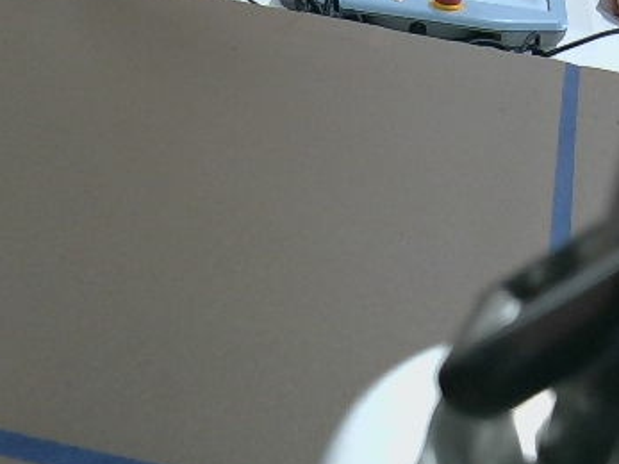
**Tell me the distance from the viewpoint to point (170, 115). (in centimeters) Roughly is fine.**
47 cm.

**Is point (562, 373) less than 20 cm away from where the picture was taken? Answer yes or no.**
Yes.

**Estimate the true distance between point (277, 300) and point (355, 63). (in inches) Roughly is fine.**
9 in.

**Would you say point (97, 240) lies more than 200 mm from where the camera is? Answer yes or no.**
Yes.

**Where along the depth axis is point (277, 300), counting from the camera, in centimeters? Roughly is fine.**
35 cm.

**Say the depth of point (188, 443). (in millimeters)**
283 mm.

